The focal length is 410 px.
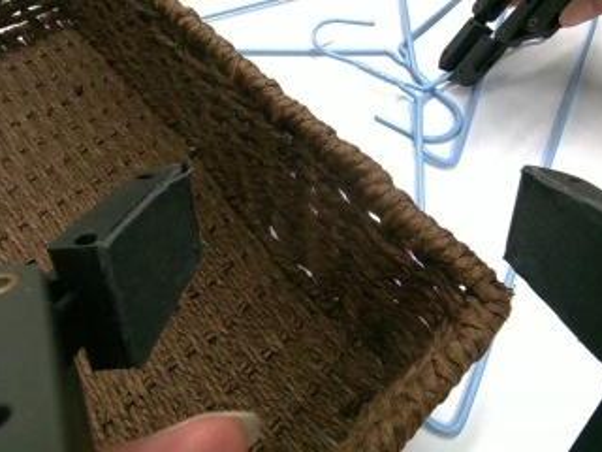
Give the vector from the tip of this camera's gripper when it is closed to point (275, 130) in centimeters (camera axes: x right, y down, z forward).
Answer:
(-2.1, -2.8, 3.4)

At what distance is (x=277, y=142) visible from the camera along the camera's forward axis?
5.73 inches

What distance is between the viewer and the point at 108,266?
71mm

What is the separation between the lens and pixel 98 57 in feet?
1.04

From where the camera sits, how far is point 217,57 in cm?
14.4

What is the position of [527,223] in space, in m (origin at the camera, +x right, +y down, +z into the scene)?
(0.054, -0.001, 0.093)

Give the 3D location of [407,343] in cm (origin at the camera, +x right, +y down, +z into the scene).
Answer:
(4.1, 4.6, 15.5)

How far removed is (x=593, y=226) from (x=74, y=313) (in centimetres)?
9.5

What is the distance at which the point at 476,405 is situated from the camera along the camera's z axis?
0.19 m

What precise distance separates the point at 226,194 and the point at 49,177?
0.366 ft

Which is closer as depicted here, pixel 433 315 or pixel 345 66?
pixel 433 315

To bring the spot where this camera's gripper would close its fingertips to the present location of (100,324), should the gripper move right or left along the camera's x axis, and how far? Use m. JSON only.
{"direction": "left", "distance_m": 0.048}

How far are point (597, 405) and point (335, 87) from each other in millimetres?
256

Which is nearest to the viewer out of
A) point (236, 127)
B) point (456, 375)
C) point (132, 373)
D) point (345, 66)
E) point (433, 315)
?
point (456, 375)

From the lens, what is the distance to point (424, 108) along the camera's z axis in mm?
296

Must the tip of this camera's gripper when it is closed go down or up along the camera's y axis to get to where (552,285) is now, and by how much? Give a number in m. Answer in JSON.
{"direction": "down", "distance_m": 0.018}

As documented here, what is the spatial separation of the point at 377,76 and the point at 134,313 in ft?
0.93

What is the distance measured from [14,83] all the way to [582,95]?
42.4 centimetres

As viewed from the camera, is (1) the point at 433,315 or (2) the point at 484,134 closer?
(1) the point at 433,315

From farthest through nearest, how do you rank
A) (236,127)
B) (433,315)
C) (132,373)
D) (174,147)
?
(174,147) > (132,373) > (236,127) > (433,315)

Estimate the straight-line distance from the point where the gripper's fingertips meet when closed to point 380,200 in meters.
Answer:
0.01

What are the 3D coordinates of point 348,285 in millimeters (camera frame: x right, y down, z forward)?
(21, 25, 173)

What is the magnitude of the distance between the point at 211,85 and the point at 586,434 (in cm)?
23.5

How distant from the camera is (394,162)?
27.0 cm

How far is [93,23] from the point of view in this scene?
0.29m

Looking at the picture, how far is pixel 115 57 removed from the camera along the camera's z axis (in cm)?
29.3

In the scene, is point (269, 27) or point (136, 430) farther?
point (269, 27)
